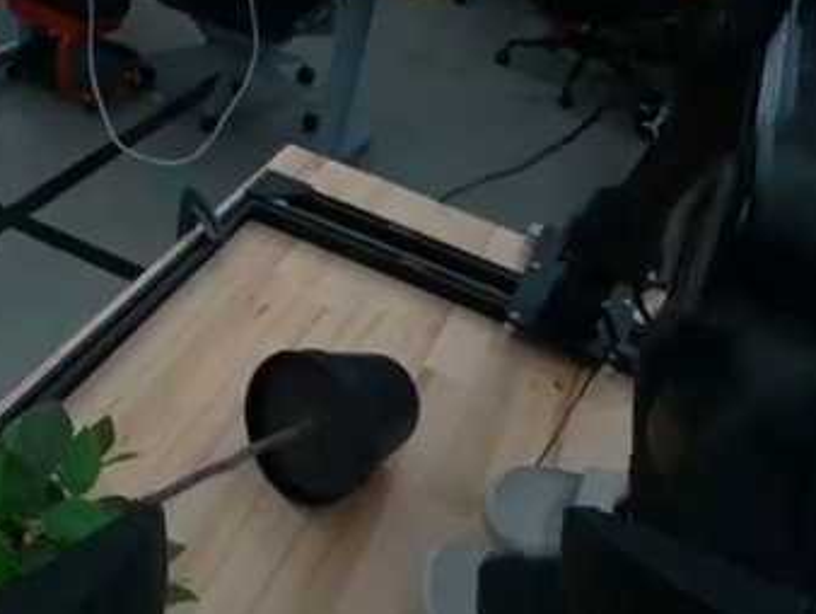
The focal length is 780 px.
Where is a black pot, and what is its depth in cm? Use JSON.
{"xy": [344, 392], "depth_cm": 56.9}
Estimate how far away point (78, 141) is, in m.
2.561
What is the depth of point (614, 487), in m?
0.562
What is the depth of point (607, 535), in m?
0.094
